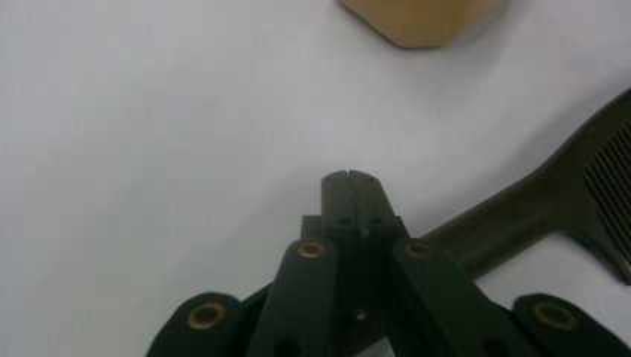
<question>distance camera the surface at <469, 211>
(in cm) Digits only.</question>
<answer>8.9</answer>
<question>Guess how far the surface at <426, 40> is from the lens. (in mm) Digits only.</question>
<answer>132</answer>
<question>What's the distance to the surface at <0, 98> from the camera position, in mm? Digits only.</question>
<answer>133</answer>
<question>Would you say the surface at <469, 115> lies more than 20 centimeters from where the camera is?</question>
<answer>no</answer>
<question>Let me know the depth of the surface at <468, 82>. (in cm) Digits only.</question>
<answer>13.5</answer>
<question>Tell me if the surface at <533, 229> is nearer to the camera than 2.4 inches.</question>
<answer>no</answer>
